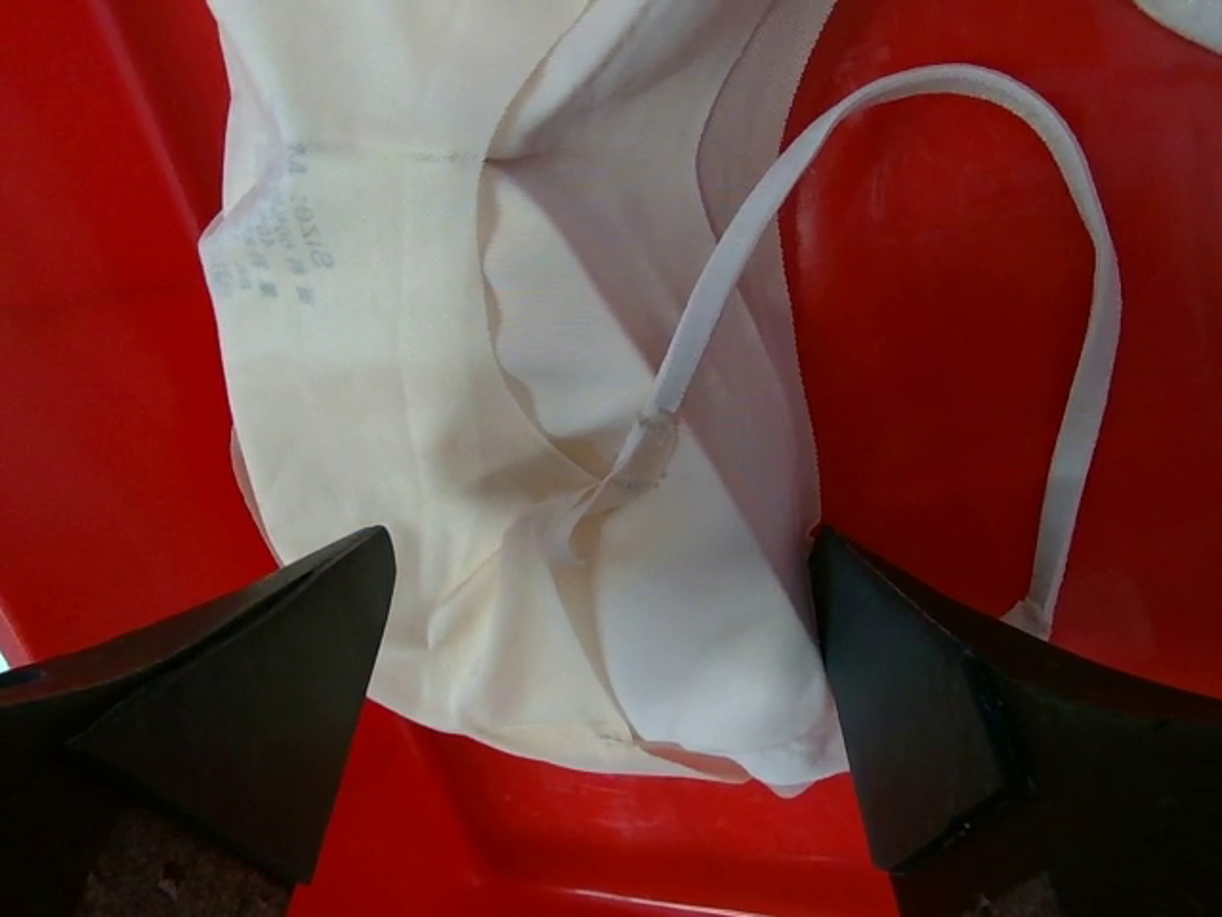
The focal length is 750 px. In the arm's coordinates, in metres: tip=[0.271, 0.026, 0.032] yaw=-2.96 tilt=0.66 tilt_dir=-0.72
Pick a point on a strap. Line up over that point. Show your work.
Strap: at (1093, 327)
Where the gripper would land: (599, 547)
Gap right in the picture ≈ 0.079 m
Gap up in the picture ≈ 0.048 m
Picture right, in the arm's axes = (cos(yaw), sin(yaw)) = (cos(-2.96), sin(-2.96)) = (-0.984, -0.181)
Picture up, in the arm's axes = (-sin(yaw), cos(yaw)) = (0.181, -0.984)
Move = gap right * picture right + gap up * picture up = 0.079 * (-0.984, -0.181) + 0.048 * (0.181, -0.984) = (-0.069, -0.062) m
New position = tip + move = (0.271, 0.026) + (-0.069, -0.062) = (0.202, -0.036) m
Distance to move = sqrt((-0.069)^2 + (-0.062)^2) = 0.093 m
Lined up before the move (within 0.02 m)? 0.093 >= 0.02, so no
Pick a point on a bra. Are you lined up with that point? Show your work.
Bra: at (421, 363)
Where the gripper would land: (599, 547)
Gap right in the picture ≈ -0.018 m
Gap up in the picture ≈ 0.042 m
Picture right, in the arm's axes = (cos(yaw), sin(yaw)) = (cos(-2.96), sin(-2.96)) = (-0.984, -0.181)
Picture up, in the arm's axes = (-sin(yaw), cos(yaw)) = (0.181, -0.984)
Move = gap right * picture right + gap up * picture up = -0.018 * (-0.984, -0.181) + 0.042 * (0.181, -0.984) = (0.025, -0.038) m
New position = tip + move = (0.271, 0.026) + (0.025, -0.038) = (0.296, -0.012) m
Distance to move = sqrt(0.025^2 + (-0.038)^2) = 0.045 m
Lined up (within 0.02 m)? 0.045 >= 0.02, so no
